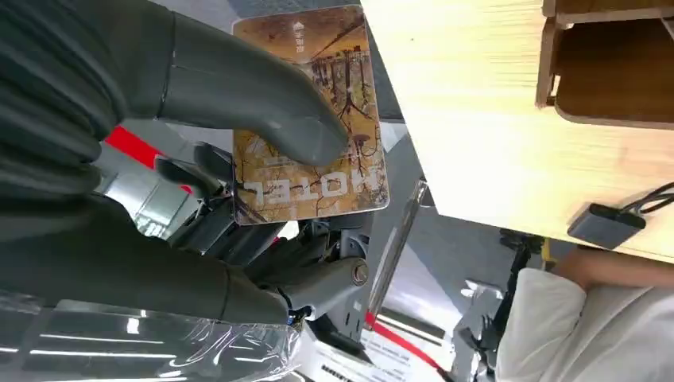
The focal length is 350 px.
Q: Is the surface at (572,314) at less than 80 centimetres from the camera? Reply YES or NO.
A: YES
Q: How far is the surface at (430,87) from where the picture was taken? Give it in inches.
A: 12.6
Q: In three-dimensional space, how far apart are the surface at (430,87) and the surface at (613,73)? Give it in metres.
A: 0.205
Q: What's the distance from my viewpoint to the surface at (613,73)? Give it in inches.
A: 4.8
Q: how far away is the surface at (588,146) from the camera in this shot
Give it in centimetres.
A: 30.8
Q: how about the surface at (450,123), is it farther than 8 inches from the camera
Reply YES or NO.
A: YES
